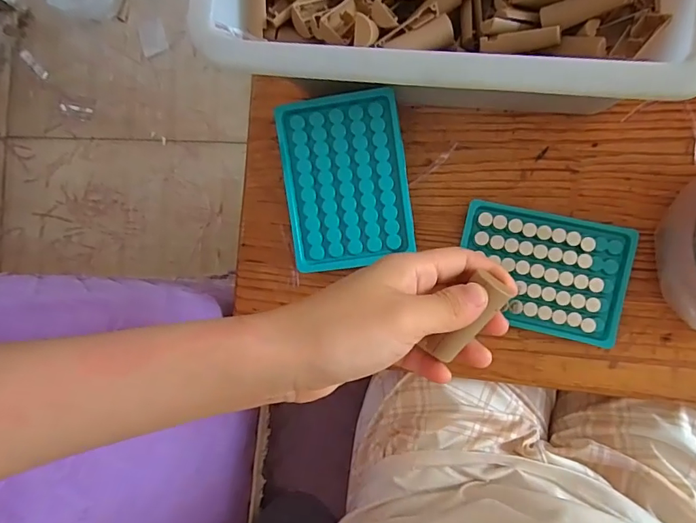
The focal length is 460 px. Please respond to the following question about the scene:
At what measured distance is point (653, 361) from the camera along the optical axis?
34.0 centimetres

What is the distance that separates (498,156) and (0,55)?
1.219 metres

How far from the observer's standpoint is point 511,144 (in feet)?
1.224

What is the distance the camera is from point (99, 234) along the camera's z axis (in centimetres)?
106.9

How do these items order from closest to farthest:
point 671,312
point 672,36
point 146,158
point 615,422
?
1. point 672,36
2. point 671,312
3. point 615,422
4. point 146,158

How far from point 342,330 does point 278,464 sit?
0.385 m

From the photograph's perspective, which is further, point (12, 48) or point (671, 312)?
point (12, 48)

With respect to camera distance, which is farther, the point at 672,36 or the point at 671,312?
the point at 671,312

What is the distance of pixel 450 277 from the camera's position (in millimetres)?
229

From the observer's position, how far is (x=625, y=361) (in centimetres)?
34.4

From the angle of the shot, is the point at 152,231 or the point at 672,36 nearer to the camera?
the point at 672,36

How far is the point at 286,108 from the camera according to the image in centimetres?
36.7

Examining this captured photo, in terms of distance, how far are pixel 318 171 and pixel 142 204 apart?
80.8cm

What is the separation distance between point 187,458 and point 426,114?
0.357 metres

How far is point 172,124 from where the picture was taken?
1.029m

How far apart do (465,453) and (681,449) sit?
6.71 inches

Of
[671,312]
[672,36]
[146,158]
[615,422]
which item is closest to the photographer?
[672,36]

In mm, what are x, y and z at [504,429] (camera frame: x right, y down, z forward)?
(136, 144, 377)

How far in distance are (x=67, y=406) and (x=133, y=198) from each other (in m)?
0.965

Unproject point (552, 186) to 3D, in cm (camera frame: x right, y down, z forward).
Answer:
(16.9, -6.2, 36.6)

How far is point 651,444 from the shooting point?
34.5 centimetres

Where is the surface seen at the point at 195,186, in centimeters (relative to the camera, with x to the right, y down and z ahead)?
(-33.7, -16.6, 106.3)

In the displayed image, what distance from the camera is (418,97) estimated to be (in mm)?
385
